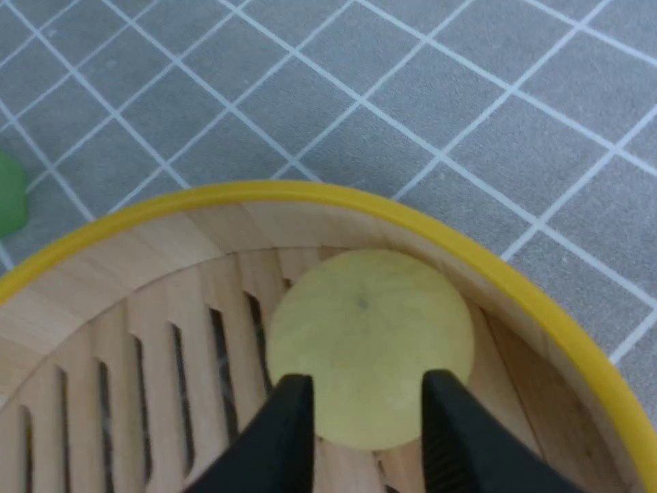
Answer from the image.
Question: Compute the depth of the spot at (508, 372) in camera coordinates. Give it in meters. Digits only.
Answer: 0.163

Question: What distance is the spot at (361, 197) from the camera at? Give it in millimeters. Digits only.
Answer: 170

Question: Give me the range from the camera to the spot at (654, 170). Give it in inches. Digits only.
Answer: 8.5

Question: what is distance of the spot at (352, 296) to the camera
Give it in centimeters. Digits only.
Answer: 16.2

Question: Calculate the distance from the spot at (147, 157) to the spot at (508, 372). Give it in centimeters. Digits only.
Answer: 19.9

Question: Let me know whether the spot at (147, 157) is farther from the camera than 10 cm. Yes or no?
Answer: yes

